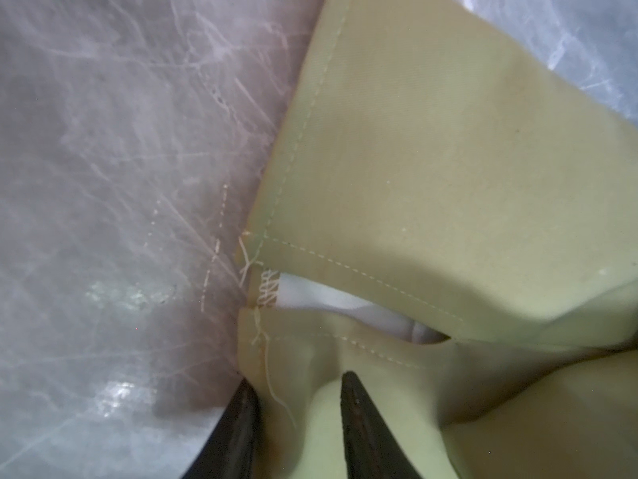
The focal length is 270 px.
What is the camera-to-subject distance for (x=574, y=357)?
5.06 inches

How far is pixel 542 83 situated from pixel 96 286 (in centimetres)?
16.4

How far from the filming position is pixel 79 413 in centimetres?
8.1

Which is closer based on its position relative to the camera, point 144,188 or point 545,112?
point 144,188

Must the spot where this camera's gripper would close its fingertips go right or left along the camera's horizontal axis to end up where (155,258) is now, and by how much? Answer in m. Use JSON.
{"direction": "left", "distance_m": 0.045}

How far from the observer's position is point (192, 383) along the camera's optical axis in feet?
0.30

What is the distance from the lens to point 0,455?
7.5 cm

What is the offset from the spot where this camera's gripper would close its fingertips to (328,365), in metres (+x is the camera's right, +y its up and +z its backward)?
(0.011, 0.006, -0.006)

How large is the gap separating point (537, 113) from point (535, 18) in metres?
0.05

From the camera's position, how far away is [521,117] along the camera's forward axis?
0.10 metres

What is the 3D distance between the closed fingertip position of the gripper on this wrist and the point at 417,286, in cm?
5.5

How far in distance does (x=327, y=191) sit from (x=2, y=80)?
9.4 centimetres

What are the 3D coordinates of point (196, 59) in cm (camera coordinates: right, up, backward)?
(-3.8, 5.2, -7.9)

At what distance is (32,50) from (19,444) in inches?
4.26

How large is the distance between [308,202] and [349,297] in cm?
3.6

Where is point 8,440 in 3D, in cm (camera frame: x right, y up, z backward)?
(-9.4, -5.7, -7.5)

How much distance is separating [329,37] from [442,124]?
45 mm

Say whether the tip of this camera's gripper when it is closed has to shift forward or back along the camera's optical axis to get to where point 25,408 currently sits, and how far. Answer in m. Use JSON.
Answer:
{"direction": "back", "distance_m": 0.019}

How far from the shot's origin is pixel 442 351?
0.371ft

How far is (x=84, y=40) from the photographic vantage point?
0.07m

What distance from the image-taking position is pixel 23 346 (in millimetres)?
74

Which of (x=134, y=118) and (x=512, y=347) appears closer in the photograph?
(x=134, y=118)

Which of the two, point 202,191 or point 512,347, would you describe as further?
point 512,347

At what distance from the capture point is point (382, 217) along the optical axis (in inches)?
3.68

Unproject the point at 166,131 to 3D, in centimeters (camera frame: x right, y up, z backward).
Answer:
(-4.7, 3.1, -7.9)
